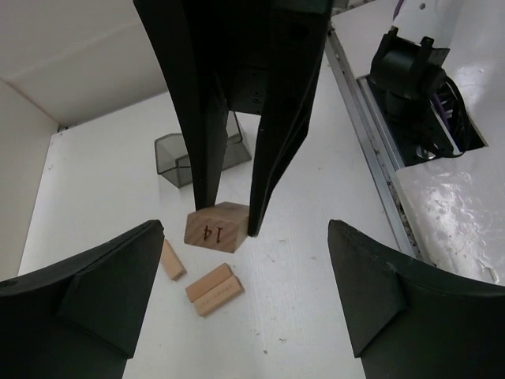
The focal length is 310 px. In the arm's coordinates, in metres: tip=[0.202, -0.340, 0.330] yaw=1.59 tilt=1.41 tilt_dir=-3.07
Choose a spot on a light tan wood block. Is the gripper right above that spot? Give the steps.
Light tan wood block: at (216, 228)
Where the gripper would land: (242, 227)
Gap right in the image ≈ -0.010 m
Gap up in the image ≈ -0.003 m
Image right, in the arm's axes = (cos(yaw), sin(yaw)) = (cos(1.59), sin(1.59)) = (-0.019, 1.000)
Image up, in the arm's axes = (-sin(yaw), cos(yaw)) = (-1.000, -0.019)
Move = gap right × image right + gap up × image up = -0.010 × (-0.019, 1.000) + (-0.003) × (-1.000, -0.019) = (0.003, -0.010) m
Goal = tip + move = (0.202, -0.340) + (0.003, -0.010) = (0.205, -0.350) m
Distance to move = √(0.003² + (-0.010)²) = 0.010 m
Lined up (within 0.02 m)? 0.010 < 0.02, so yes
